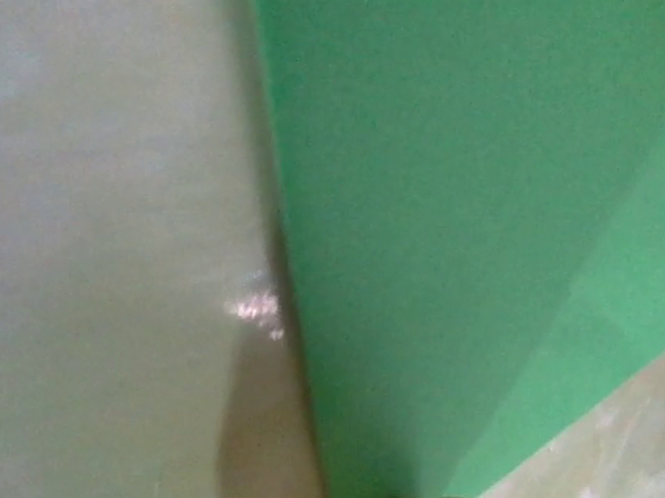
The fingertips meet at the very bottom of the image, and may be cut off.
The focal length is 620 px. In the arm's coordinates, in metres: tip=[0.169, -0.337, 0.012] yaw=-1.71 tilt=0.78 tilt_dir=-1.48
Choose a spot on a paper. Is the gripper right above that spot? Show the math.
Paper: at (481, 156)
Where the gripper would land: (426, 489)
Offset right in the picture: about 0.007 m
Offset up in the picture: about 0.049 m
Picture right, in the arm's axes = (cos(yaw), sin(yaw)) = (cos(-1.71), sin(-1.71)) = (-0.139, -0.990)
Picture up, in the arm's axes = (-sin(yaw), cos(yaw)) = (0.990, -0.139)
Move = offset right * picture right + offset up * picture up = 0.007 * (-0.139, -0.990) + 0.049 * (0.990, -0.139) = (0.048, -0.014) m
Target = tip + move = (0.169, -0.337) + (0.048, -0.014) = (0.217, -0.351) m
Length of the move = sqrt(0.048^2 + (-0.014)^2) = 0.050 m
Lined up (within 0.02 m)? 0.050 >= 0.02, so no
